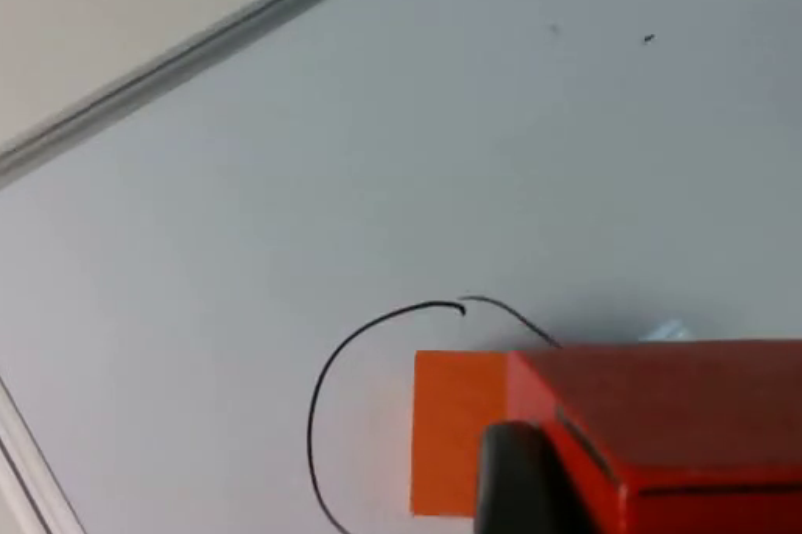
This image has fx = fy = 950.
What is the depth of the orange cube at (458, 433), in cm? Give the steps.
Actual size ≈ 4.7 cm
Endpoints: (456, 515), (460, 352)
Size in pixels = √((460 − 456)² + (515 − 352)²) = 163 px
Depth = focal length × actual size ÷ size in pixels = 950 × 4.7 ÷ 163 = 27.4 cm
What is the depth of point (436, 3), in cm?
41.0
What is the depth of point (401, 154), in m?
0.38
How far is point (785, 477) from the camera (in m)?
0.10
